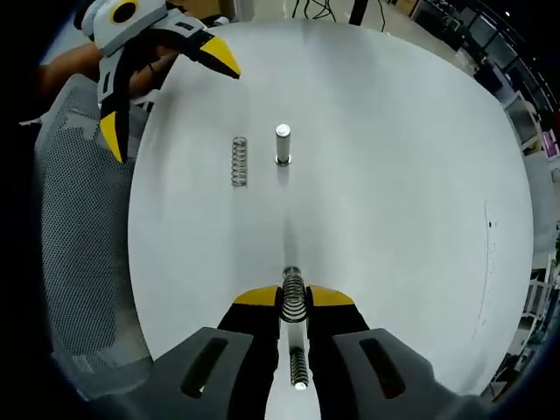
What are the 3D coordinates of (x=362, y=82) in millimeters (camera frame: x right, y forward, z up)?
(114, 214, 188)

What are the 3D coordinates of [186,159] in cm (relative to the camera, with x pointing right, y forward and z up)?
(-11.5, 18.8, 5.6)

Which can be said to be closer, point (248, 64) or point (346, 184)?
point (346, 184)

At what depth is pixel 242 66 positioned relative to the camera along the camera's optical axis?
217mm

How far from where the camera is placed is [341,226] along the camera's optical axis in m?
0.18

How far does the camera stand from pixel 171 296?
0.526 feet

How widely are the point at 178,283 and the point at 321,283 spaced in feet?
0.49

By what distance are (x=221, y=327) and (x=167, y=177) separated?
18.6 cm

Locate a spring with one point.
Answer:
[294, 307]

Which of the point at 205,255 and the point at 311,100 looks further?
the point at 311,100

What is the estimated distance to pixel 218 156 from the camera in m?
0.19

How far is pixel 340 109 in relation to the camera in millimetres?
203

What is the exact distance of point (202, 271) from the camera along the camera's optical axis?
0.547 ft

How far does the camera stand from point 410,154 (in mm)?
195

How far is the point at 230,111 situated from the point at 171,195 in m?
0.12

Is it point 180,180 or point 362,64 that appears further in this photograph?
point 362,64

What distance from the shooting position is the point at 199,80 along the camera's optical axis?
0.21 meters

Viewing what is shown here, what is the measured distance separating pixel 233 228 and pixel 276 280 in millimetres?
65
